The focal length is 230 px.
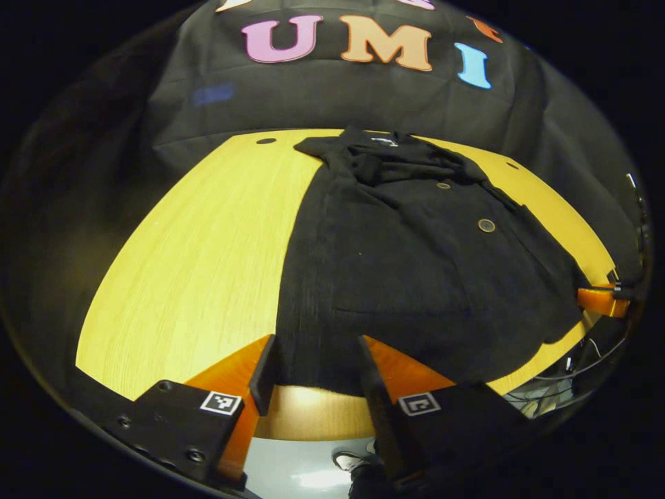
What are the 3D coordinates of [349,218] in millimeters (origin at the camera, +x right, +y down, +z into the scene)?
(18, -37, 227)

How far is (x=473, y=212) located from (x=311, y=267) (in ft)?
0.731

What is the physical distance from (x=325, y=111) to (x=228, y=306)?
0.788m

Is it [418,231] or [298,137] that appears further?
[298,137]

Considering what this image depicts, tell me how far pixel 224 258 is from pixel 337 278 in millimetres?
111

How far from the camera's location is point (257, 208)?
25.4 centimetres

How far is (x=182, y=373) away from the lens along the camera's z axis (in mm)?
108

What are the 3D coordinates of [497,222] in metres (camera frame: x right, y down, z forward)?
(0.217, -0.040, 0.226)

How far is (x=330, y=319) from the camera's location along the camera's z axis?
0.150 metres

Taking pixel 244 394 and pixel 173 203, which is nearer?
pixel 244 394

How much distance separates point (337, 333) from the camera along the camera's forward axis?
142mm

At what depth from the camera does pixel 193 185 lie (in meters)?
0.310

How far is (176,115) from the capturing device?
0.530 metres

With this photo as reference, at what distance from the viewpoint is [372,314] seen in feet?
0.498

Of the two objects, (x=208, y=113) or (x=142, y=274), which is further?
(x=208, y=113)

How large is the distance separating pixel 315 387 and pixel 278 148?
1.608 feet

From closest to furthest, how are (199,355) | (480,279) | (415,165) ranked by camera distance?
1. (199,355)
2. (480,279)
3. (415,165)

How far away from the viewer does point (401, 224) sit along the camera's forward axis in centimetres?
22.1

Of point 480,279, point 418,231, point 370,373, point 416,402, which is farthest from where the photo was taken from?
point 418,231

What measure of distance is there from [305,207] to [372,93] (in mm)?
688

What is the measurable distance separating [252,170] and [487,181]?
426 millimetres

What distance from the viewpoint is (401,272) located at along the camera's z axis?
17.9cm

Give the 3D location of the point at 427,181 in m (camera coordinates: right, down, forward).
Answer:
(0.145, -0.115, 0.295)
